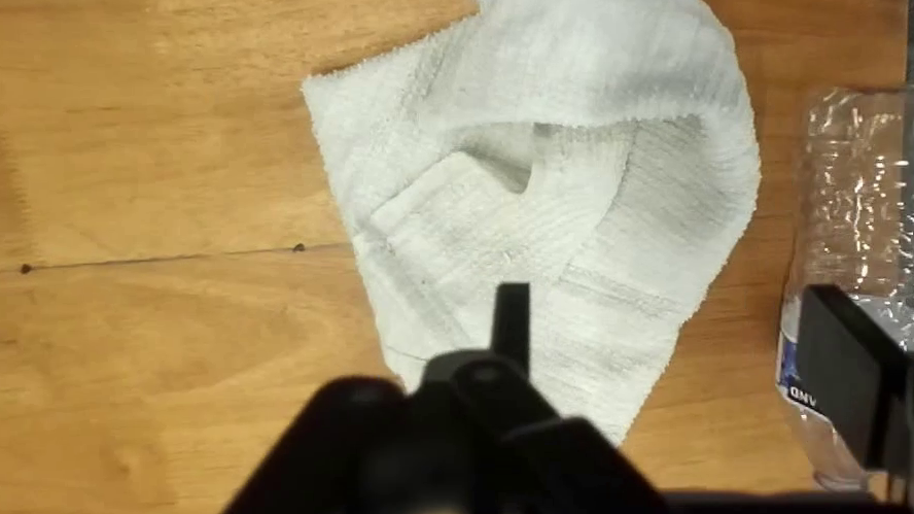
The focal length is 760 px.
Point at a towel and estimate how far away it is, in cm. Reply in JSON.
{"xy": [599, 44], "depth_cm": 30.7}
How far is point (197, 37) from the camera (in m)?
0.355
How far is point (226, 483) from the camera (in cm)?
42.2
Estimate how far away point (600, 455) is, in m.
0.094
